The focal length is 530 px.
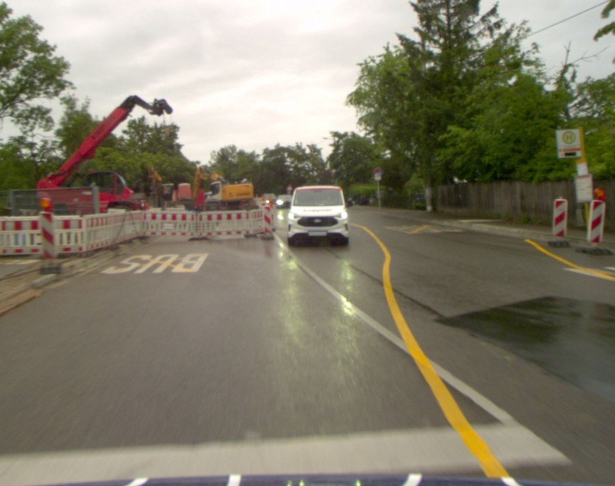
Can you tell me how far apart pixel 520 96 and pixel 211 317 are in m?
18.0

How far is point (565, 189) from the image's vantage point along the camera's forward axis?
20.5 metres

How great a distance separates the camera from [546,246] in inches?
646

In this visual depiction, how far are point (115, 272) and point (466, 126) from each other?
21094 mm

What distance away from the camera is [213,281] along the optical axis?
35.9 feet

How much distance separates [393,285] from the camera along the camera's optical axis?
10.7 metres

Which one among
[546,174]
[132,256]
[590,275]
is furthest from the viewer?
[546,174]

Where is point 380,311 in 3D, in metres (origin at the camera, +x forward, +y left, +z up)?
(8.49, -1.04, -1.02)

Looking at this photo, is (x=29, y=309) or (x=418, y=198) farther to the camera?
(x=418, y=198)

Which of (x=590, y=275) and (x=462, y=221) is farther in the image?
(x=462, y=221)

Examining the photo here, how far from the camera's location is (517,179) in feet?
78.1

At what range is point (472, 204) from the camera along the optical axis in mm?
28480

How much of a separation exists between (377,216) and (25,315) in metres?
25.2

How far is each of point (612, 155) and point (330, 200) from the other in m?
8.48

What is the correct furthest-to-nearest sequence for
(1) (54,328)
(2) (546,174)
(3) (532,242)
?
1. (2) (546,174)
2. (3) (532,242)
3. (1) (54,328)

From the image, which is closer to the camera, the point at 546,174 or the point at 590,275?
the point at 590,275

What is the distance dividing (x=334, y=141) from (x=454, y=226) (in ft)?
132

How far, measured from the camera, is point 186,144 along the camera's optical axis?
76.0 meters

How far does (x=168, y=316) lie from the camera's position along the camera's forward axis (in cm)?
774

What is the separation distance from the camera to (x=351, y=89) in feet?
161

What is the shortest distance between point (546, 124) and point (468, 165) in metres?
5.18

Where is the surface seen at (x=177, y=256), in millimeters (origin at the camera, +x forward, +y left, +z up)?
(15703, 4009, -393)

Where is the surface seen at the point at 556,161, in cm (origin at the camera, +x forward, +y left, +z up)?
(2087, -891, 307)
